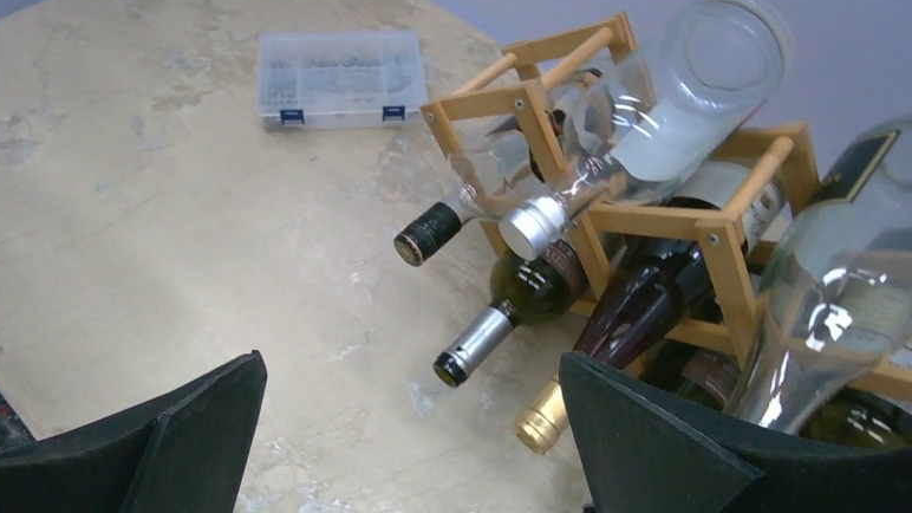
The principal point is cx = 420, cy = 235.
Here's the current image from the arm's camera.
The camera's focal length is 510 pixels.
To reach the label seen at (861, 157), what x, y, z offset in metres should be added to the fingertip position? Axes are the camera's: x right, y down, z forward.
0.289, -0.086, 0.183
